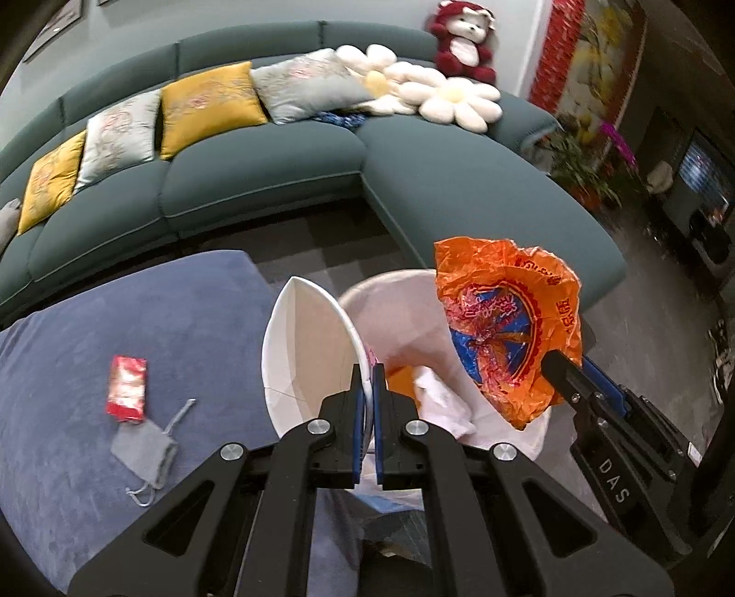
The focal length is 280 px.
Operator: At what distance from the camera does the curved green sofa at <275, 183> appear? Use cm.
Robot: 79.1 centimetres
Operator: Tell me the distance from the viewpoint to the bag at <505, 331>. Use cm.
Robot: 15.6 centimetres
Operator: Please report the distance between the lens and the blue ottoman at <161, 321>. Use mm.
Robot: 331 millimetres
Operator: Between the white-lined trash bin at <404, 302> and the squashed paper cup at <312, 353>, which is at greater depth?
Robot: the white-lined trash bin
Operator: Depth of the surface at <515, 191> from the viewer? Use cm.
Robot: 73.5 centimetres
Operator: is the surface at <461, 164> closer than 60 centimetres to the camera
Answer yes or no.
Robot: no
